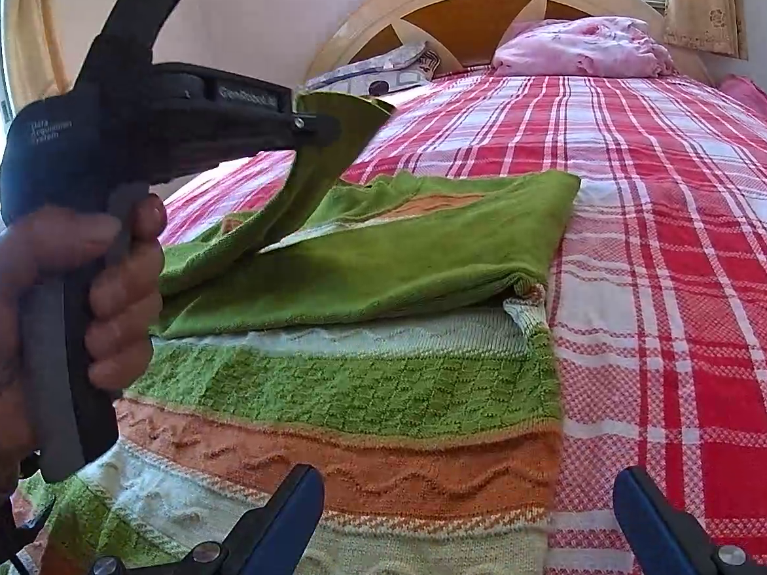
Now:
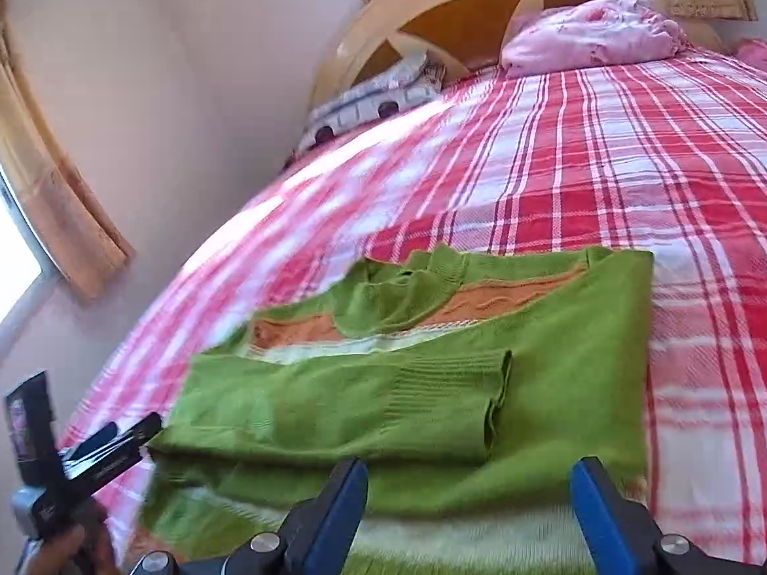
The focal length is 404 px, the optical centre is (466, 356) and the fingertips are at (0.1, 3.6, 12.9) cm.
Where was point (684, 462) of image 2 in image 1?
[583, 298]
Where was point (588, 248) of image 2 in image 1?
[527, 175]
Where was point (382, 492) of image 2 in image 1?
[311, 307]
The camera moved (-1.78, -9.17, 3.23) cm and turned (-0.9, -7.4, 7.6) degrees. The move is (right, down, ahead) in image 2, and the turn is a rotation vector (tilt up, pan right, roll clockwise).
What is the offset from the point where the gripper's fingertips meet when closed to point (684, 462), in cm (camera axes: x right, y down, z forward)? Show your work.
Match in image 1: (583, 298)
Lens distortion: too large to triangulate
Depth by eye ≈ 16.3 cm
Right of the camera ≈ 10.1 cm
Down from the camera ≈ 4.9 cm
Offset = (right, down, depth) - fingertips = (10.1, 4.9, 16.3) - (0.1, 3.6, 12.9) = (10.0, 1.3, 3.4) cm
Between the fingers? no
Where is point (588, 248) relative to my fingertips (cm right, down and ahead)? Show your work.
Match in image 1: (527, 175)
Lens distortion: too large to triangulate
Depth by eye ≈ 27.6 cm
Right of the camera ≈ 8.9 cm
Down from the camera ≈ -7.9 cm
Offset = (right, down, depth) - fingertips = (8.9, -7.9, 27.6) - (0.1, 3.6, 12.9) = (8.8, -11.5, 14.7) cm
Between the fingers? no
